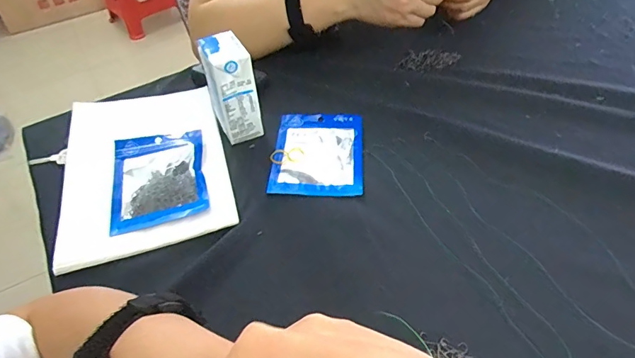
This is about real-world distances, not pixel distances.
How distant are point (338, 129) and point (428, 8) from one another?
0.198 metres

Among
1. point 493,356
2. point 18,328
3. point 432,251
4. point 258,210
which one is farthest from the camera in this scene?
point 258,210

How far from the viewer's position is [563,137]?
46.6 cm

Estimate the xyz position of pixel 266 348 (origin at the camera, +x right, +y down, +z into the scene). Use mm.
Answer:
(-13, 41, 104)

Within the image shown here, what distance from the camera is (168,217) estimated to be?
0.408 m

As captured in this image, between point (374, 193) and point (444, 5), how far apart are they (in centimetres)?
31.1

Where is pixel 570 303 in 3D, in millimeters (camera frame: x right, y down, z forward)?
(201, 99, 340)

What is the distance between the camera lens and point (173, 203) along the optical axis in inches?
16.42

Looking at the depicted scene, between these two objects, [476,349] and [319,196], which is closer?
[476,349]

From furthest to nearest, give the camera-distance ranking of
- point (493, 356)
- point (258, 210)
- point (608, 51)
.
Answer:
point (608, 51) → point (258, 210) → point (493, 356)

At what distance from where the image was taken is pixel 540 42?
0.597m

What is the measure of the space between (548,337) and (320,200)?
220mm

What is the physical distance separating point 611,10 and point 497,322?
0.587 metres

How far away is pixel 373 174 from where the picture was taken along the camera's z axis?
1.454 ft

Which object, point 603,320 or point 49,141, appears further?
point 49,141

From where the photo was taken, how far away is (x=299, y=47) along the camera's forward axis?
589 millimetres

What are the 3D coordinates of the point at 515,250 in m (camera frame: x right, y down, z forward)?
(0.173, 0.062, 0.373)

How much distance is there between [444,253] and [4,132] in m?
2.018

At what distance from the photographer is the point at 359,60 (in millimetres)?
579

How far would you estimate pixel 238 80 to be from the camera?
435 millimetres

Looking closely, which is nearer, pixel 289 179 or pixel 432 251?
pixel 432 251

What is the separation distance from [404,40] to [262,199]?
328 mm

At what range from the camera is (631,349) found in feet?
1.031
